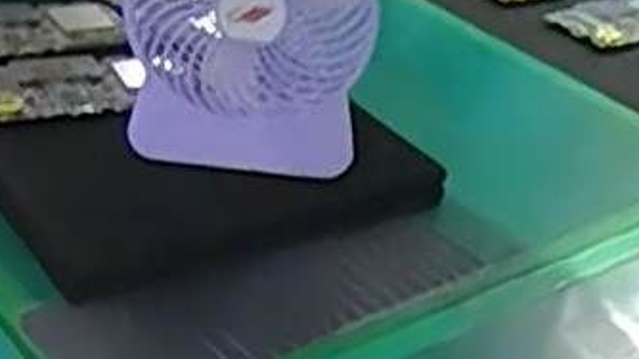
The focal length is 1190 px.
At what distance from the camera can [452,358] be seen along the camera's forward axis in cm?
60.8

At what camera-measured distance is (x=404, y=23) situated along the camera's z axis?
3.573 feet

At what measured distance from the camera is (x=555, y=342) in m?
0.626

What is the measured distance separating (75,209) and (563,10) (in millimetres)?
486

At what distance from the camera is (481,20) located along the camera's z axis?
3.389 feet

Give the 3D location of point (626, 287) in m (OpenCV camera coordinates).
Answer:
(0.177, 0.062, 0.683)

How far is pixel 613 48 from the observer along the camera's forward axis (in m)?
0.976

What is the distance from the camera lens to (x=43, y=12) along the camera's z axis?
2.896 ft

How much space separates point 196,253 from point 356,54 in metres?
0.146

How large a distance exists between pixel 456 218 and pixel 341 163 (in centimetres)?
8.9

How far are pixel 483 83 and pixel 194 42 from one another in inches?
21.15

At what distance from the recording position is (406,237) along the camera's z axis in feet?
2.316

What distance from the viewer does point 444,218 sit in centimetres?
73.4

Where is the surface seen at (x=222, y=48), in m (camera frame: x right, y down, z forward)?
(-0.056, -0.076, 0.691)

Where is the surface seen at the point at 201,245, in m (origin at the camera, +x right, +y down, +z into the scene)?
(-0.063, 0.035, 0.643)

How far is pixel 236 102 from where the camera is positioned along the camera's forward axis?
0.716 meters

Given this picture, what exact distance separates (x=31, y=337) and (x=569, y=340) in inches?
11.10

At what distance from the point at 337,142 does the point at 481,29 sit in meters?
0.360
